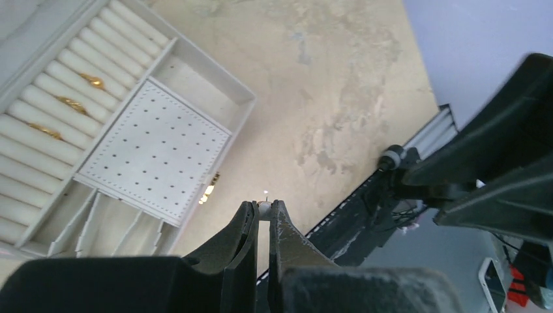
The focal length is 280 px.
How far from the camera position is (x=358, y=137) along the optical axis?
52.4cm

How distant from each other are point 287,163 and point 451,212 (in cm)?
28.0

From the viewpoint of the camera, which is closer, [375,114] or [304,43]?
[304,43]

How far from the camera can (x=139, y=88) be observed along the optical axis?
25.6 cm

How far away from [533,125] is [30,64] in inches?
14.55

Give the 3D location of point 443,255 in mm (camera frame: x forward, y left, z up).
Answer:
(647, -380, -225)

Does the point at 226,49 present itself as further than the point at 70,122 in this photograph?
Yes

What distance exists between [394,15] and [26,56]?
645 mm

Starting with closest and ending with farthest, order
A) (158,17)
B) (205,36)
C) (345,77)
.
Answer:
(158,17) < (205,36) < (345,77)

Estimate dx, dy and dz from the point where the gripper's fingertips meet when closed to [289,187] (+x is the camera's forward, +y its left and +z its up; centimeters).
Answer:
(28.4, -2.1, -1.8)

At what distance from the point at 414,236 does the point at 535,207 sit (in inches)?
18.00

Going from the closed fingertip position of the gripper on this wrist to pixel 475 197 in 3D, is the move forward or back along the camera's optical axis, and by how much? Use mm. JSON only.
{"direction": "forward", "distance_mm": 21}

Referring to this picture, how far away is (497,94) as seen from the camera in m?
0.20

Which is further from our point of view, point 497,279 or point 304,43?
point 497,279

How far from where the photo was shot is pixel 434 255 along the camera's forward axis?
62.7cm

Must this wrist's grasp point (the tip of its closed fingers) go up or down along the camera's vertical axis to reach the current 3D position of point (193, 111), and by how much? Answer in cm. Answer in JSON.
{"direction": "up", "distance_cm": 7.3}

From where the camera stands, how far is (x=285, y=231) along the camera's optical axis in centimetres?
9.7

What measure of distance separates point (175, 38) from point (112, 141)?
116 millimetres

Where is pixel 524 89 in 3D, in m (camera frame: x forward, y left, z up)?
(0.187, -0.164, 0.047)

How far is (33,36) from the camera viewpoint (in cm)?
21.2

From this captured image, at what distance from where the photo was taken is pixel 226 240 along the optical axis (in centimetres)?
8.9

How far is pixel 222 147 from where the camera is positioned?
0.30m

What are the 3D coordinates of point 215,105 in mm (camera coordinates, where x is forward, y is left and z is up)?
(329, 76, 62)

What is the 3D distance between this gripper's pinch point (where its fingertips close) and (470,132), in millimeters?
158

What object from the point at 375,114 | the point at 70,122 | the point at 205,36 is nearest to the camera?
the point at 70,122

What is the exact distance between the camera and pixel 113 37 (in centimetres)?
25.3

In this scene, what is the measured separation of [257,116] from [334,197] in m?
0.20
